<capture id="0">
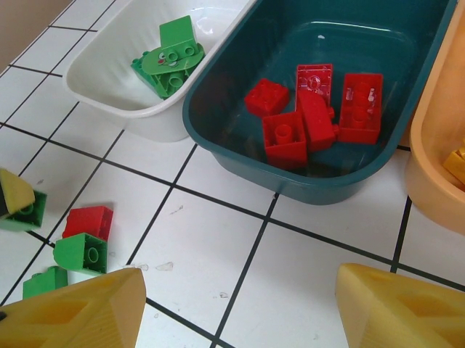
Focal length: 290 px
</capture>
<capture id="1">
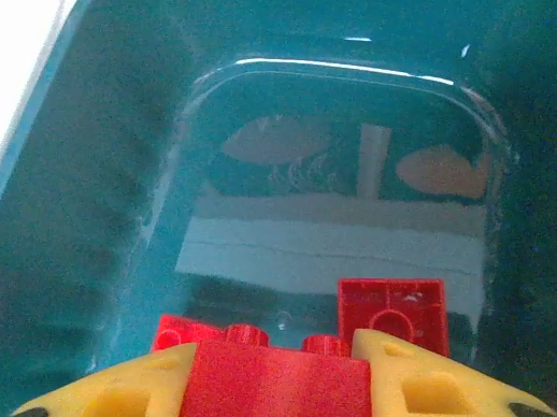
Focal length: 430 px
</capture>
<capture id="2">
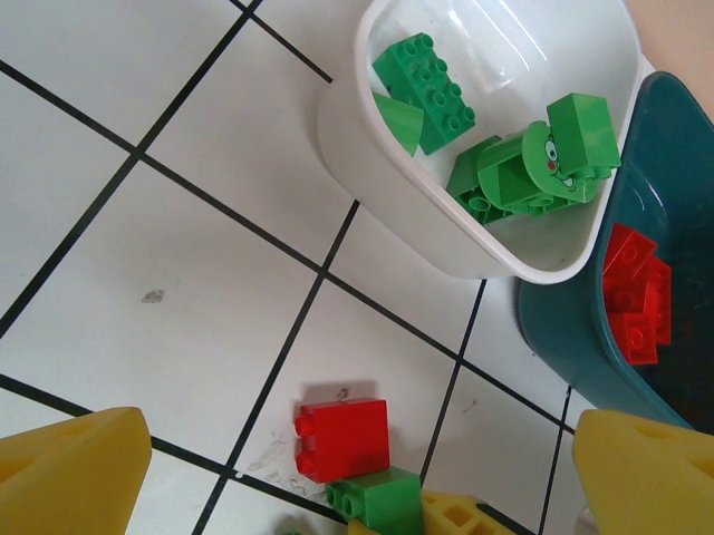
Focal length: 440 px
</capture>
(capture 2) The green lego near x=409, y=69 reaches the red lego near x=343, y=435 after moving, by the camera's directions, 1.4 inches to the left, 7.4 inches down and 2.1 inches back.
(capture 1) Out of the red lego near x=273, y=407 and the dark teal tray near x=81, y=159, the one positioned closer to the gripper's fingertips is the red lego.
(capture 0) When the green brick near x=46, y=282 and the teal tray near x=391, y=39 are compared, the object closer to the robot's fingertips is the green brick.
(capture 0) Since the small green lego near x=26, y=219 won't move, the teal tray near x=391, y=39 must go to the left in the image to meet it.
